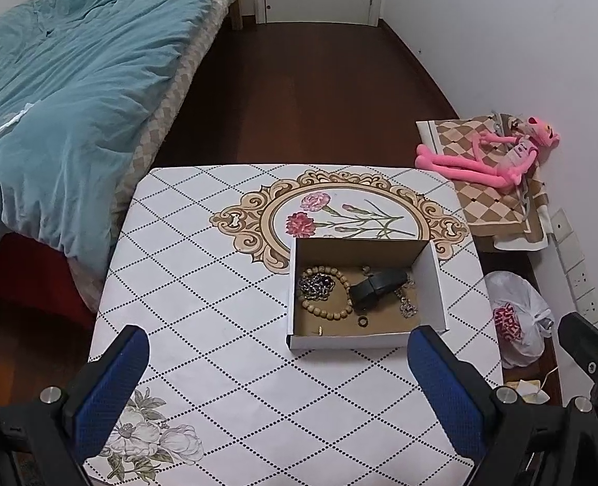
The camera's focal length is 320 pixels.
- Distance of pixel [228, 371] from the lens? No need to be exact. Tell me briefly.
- Close to 0.35 metres.
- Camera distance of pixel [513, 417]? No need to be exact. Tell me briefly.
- Around 0.06 metres.
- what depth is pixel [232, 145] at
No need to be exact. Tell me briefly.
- Approximately 1.20 metres.
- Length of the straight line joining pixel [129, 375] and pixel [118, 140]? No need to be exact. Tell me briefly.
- Looks like 0.51 metres.
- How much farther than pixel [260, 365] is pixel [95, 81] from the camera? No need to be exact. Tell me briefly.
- It's 0.09 metres farther away.
